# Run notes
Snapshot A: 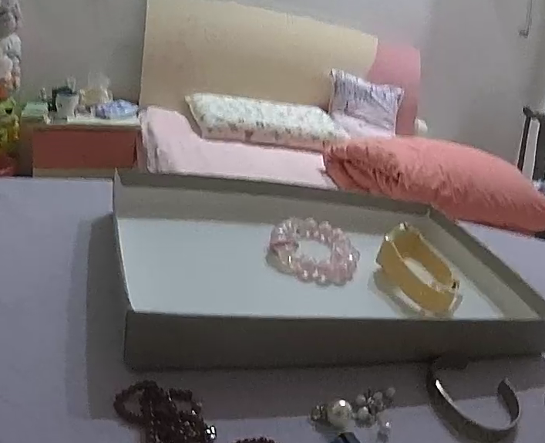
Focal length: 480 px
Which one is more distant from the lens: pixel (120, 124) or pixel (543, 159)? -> Pixel (543, 159)
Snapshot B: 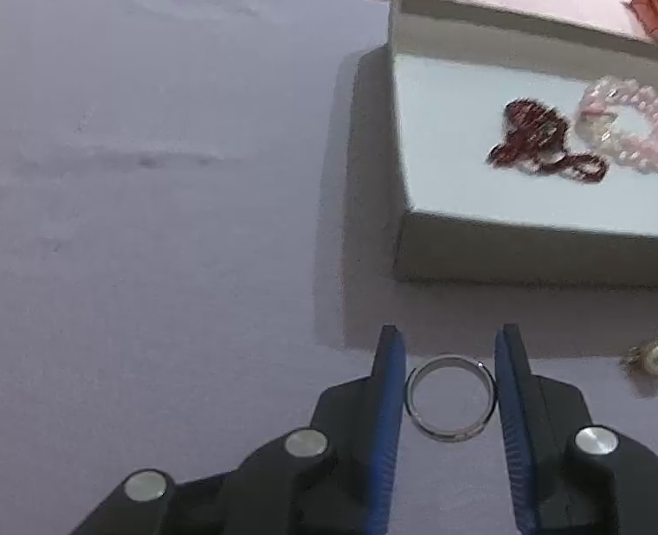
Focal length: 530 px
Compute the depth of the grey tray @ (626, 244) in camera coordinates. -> Approximately 18 centimeters
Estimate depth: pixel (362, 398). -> Approximately 9 centimeters
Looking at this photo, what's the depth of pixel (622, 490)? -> Approximately 6 centimeters
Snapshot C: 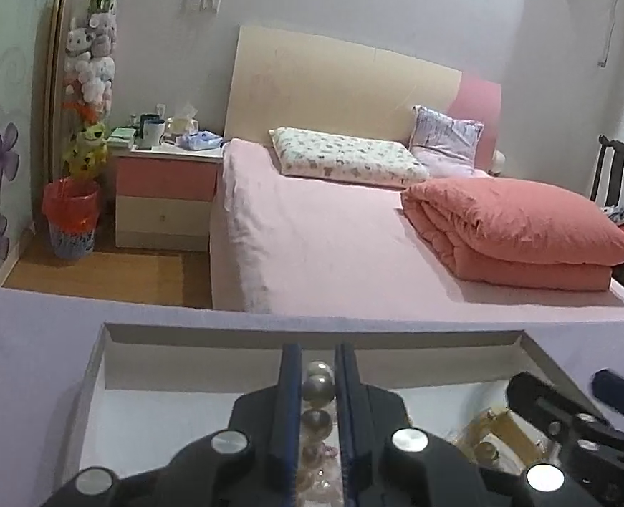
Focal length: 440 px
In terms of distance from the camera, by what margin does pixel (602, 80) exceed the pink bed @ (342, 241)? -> Approximately 110 centimeters
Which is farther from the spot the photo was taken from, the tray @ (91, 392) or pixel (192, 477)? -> The tray @ (91, 392)
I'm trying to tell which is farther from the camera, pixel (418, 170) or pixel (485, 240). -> Pixel (418, 170)
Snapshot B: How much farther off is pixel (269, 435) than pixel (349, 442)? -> Approximately 8 centimeters
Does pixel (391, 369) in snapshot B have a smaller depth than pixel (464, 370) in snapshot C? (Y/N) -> Y
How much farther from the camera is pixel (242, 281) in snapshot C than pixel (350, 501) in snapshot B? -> 99 centimeters
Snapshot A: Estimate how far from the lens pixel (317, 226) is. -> Approximately 41 centimeters
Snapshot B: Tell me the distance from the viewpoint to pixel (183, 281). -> Approximately 20 centimeters
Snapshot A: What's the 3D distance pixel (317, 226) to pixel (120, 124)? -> Approximately 163 centimeters
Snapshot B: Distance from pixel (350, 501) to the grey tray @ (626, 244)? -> Approximately 16 centimeters
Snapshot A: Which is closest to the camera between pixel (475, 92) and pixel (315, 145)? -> Pixel (315, 145)
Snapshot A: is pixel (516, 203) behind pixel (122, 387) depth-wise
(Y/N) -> Y
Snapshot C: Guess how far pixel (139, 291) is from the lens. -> Approximately 161 centimeters
